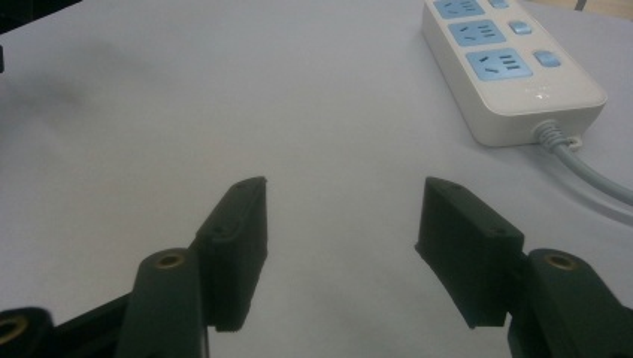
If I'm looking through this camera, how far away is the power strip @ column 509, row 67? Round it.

21 centimeters

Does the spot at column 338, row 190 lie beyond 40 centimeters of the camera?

no

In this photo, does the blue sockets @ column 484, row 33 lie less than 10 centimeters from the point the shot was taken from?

no

